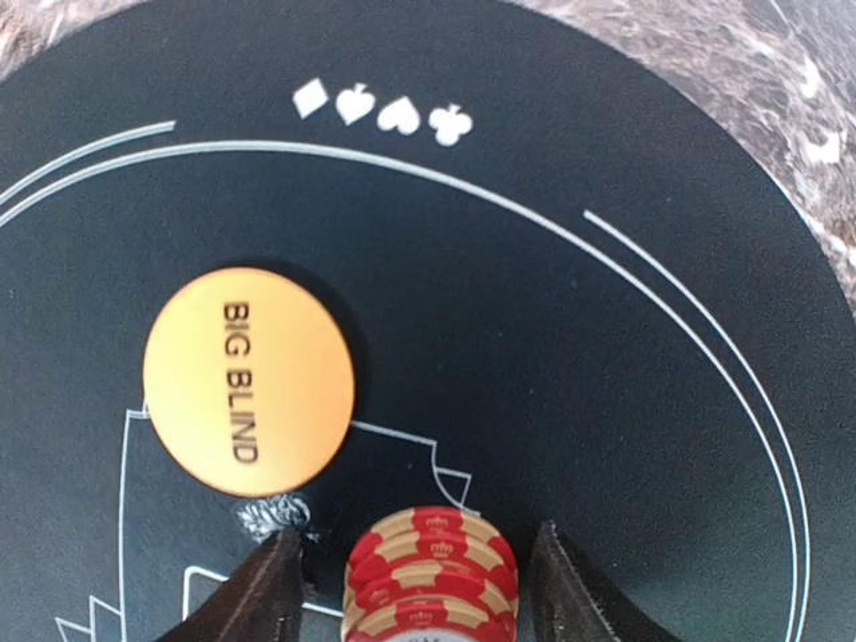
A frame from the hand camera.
1. What distance lies between the orange BIG BLIND button and the tips of the gripper in cm? Leave out the unit.
5.5
